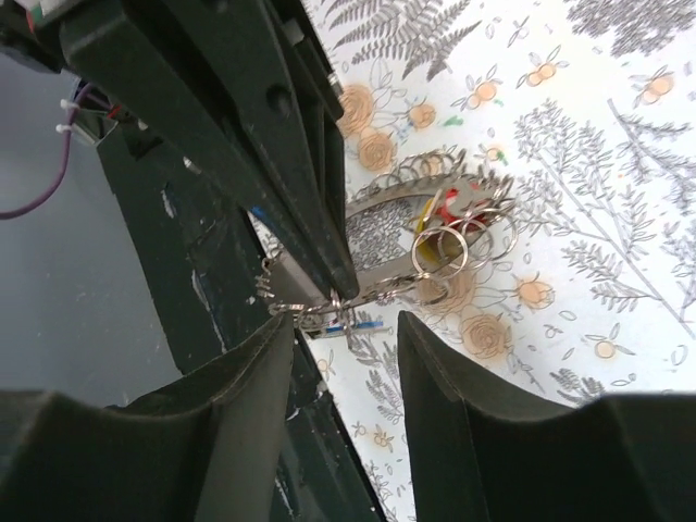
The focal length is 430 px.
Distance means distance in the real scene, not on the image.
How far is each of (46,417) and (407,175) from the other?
0.28 meters

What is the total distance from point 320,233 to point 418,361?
70mm

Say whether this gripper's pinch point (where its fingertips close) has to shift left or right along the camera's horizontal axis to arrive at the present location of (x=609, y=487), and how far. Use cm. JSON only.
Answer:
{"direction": "right", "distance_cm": 2.2}

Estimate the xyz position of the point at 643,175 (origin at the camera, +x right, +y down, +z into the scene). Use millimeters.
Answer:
(163, -50, 234)

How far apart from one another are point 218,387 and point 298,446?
0.839 feet

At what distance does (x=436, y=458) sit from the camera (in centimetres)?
8.2

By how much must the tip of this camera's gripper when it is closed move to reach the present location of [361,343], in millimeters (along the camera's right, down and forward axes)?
(11, 34, 147)

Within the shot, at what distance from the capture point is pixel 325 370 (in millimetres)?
306

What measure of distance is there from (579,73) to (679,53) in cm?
4.8

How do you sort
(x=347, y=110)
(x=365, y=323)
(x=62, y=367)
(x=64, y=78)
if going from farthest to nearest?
(x=64, y=78)
(x=62, y=367)
(x=347, y=110)
(x=365, y=323)

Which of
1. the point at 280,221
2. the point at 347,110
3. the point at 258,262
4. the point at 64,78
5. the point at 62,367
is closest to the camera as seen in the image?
the point at 280,221

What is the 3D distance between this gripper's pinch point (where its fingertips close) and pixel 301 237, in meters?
0.04

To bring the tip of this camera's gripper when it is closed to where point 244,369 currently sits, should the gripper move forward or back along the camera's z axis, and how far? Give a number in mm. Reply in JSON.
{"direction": "back", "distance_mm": 58}

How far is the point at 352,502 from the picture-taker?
0.950 feet

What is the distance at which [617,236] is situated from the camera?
0.777 ft

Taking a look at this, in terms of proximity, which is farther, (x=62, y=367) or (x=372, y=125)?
(x=62, y=367)

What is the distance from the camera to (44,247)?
47.3 centimetres

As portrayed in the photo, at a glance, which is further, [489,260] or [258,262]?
[258,262]

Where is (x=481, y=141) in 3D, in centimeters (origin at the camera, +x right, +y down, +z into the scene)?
(8.6, -8.0, 27.4)

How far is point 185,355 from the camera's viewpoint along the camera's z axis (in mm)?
365

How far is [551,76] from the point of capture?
0.851ft

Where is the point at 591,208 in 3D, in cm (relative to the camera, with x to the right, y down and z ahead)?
(13.9, -3.3, 24.4)

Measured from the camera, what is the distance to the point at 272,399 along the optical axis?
0.350 ft

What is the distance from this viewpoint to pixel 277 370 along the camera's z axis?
0.372 ft

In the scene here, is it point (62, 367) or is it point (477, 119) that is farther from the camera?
point (62, 367)

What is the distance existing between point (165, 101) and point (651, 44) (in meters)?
0.26

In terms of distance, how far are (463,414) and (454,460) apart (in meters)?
0.01
